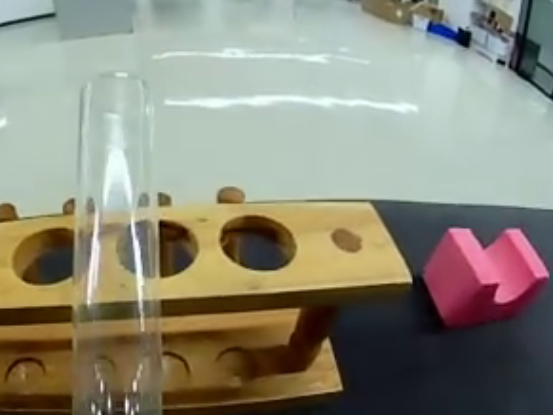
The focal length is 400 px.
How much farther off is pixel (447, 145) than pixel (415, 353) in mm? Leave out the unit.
2258
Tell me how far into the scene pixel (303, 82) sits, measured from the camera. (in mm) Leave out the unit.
2719
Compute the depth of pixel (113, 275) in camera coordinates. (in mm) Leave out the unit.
90
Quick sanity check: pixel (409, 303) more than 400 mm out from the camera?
no
